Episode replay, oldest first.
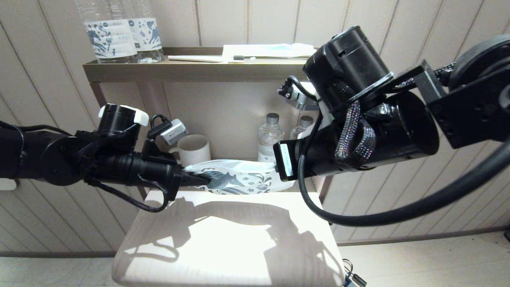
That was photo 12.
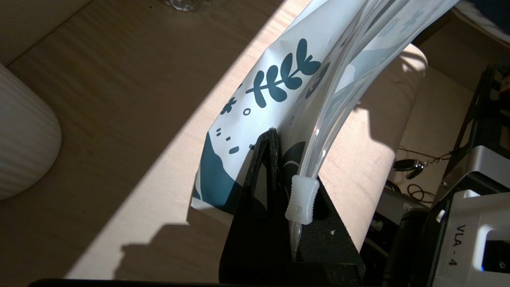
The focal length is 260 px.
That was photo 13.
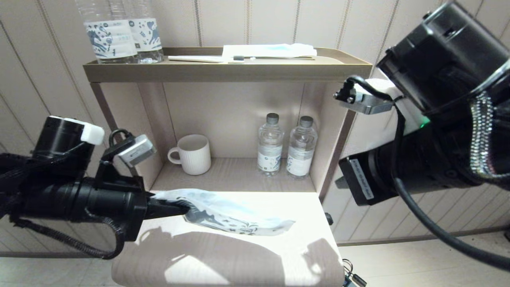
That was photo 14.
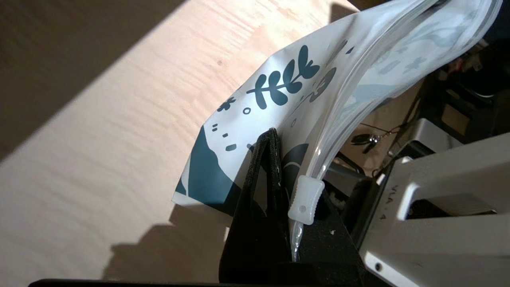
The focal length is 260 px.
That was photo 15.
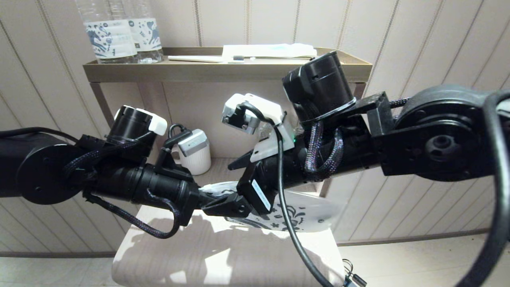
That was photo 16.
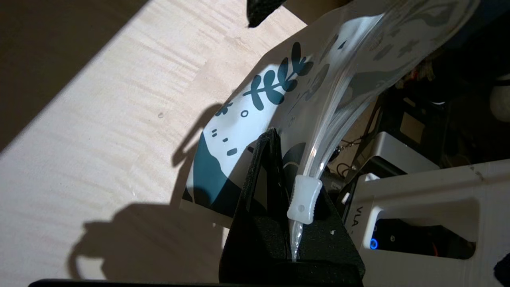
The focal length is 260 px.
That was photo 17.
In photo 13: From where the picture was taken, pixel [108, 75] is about 0.230 metres away.
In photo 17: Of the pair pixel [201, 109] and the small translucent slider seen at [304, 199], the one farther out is pixel [201, 109].
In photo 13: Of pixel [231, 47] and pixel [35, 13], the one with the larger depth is pixel [231, 47].
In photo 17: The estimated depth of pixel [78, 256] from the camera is 0.184 metres.
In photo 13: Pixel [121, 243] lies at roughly 0.190 metres from the camera.
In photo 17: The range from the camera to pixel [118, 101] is 0.222 metres.
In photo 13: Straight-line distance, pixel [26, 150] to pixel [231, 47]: 0.195 metres.
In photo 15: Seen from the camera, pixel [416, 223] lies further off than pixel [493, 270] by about 0.088 metres.
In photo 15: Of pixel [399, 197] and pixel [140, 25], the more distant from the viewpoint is pixel [399, 197].
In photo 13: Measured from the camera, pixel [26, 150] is 0.162 metres away.
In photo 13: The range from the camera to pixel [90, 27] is 0.241 metres.
